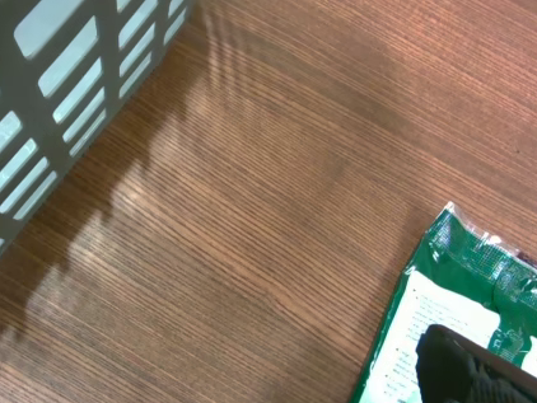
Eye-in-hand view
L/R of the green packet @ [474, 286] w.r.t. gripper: Right.
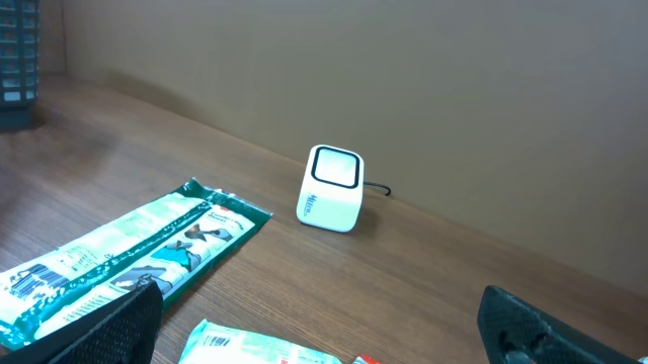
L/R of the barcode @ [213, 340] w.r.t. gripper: Left.
